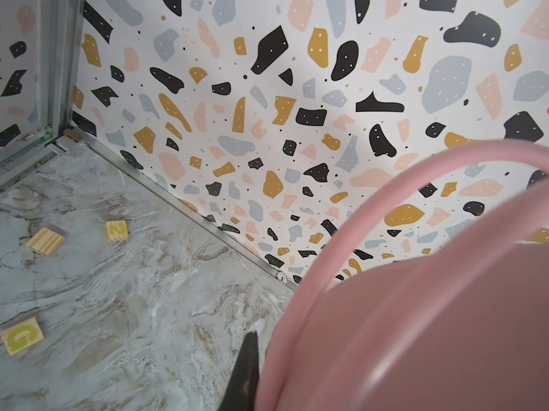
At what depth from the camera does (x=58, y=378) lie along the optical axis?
28.0 cm

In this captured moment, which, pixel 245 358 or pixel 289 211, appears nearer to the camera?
pixel 245 358

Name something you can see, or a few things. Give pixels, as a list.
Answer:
- pink headphones (444, 320)

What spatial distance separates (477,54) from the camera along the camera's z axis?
0.903 ft

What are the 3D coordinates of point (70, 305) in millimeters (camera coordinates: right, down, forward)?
(-292, 133, 318)

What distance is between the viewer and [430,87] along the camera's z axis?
30.3 centimetres

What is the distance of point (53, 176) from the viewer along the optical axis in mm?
372

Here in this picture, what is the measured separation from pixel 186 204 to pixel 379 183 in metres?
0.408

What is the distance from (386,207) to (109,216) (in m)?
0.469

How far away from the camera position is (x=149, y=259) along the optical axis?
0.415 m

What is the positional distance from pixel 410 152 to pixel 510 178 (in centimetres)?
15.5

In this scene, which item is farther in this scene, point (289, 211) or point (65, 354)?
point (289, 211)

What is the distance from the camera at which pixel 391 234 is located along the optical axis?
0.481 meters

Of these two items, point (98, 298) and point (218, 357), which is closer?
point (98, 298)

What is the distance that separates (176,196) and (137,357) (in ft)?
0.979

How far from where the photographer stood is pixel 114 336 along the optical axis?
0.335 metres

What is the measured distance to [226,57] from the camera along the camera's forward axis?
321 mm

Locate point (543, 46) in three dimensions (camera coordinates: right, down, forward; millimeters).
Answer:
(288, -159, 263)
